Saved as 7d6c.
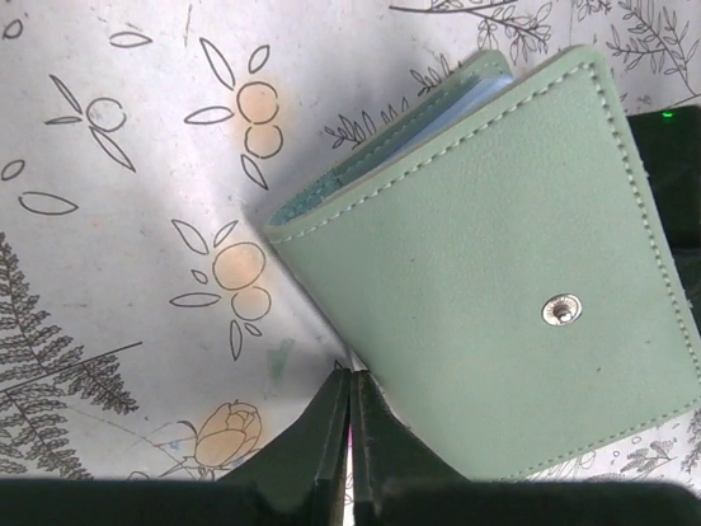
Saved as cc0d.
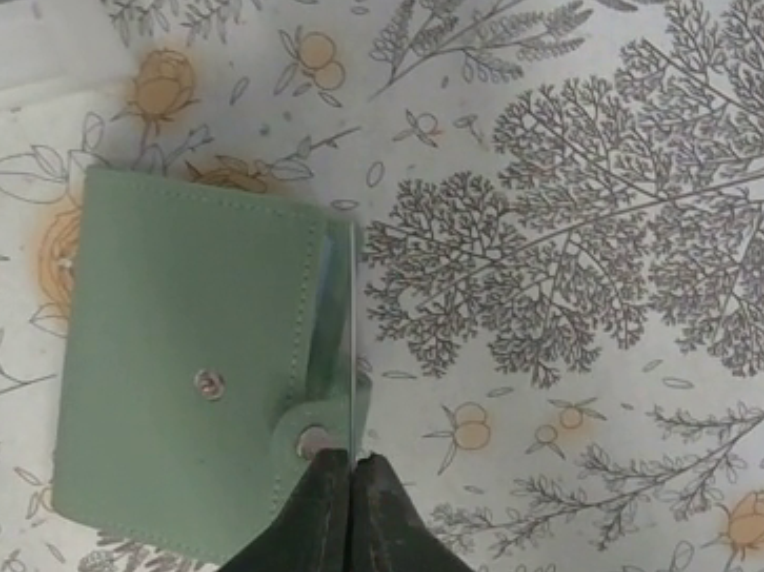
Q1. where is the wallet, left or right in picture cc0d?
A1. Left.

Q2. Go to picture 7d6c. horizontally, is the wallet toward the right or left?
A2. Right.

